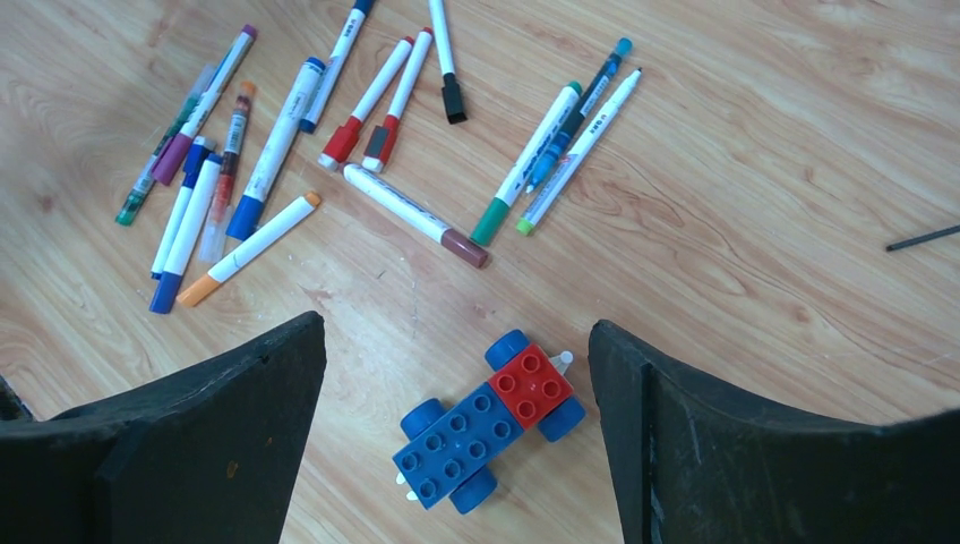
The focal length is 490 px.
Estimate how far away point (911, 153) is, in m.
0.274
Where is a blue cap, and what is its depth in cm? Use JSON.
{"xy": [241, 229], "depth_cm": 33.7}
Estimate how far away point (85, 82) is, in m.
0.412
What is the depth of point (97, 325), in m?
0.360
